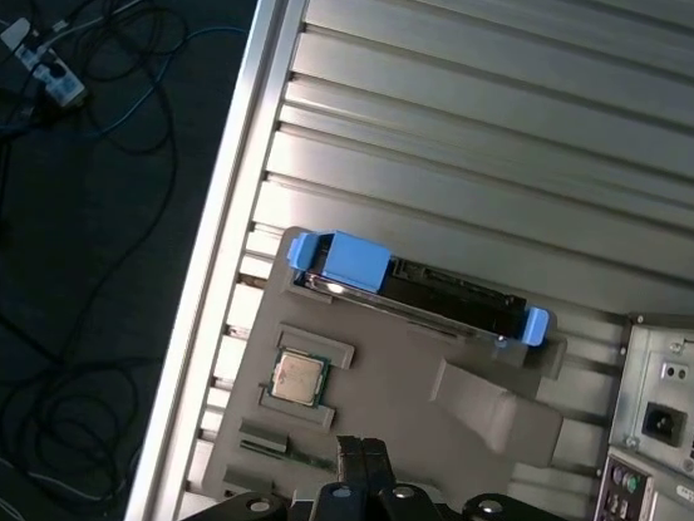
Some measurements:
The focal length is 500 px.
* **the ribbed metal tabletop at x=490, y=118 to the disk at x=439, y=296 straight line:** 221 millimeters.
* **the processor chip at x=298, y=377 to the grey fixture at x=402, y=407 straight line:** 82 millimeters.
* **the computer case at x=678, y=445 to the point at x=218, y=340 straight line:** 322 millimeters.
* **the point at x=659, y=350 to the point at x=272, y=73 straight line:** 352 millimeters.
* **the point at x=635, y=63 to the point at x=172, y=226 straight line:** 1005 millimeters.
